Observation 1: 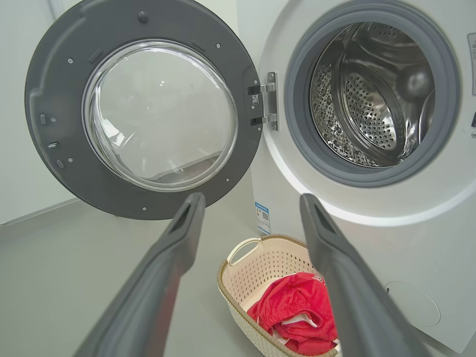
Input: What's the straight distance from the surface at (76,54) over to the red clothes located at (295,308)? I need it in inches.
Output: 23 inches.
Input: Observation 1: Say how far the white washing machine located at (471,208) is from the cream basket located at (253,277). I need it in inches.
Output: 18 inches.
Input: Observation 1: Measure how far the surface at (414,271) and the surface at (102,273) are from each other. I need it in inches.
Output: 32 inches.
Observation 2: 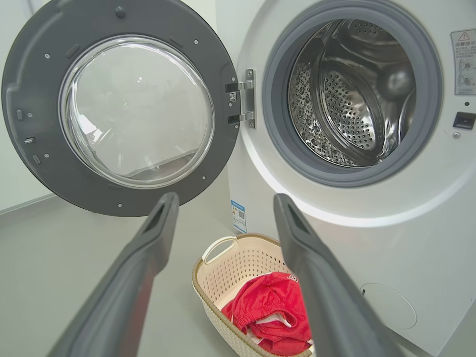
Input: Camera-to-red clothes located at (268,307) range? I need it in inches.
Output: 19 inches.
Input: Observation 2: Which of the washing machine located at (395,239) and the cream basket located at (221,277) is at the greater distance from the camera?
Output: The cream basket.
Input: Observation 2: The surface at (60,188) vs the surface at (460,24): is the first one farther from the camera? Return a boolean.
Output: True
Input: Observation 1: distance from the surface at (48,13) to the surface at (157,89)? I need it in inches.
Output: 27 inches.
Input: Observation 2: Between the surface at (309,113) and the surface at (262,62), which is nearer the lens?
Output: The surface at (262,62).
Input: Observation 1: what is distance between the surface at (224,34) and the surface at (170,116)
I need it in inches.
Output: 7 inches.
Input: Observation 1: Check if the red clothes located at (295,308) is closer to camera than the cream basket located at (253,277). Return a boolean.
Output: True
